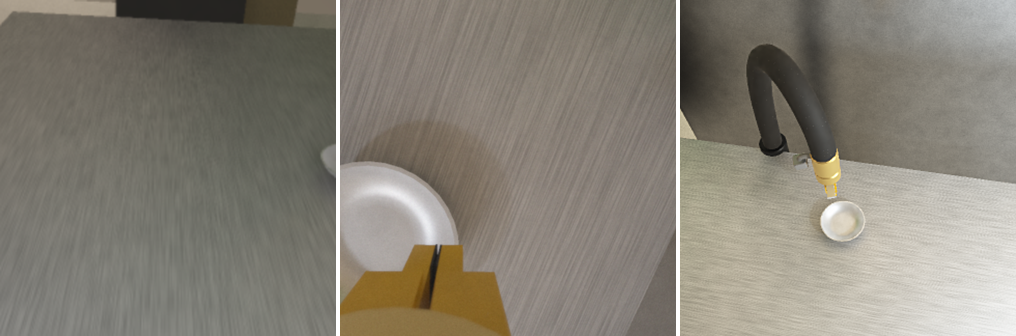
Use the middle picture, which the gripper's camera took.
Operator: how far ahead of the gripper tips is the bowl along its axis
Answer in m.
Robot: 0.088
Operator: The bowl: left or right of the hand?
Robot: left
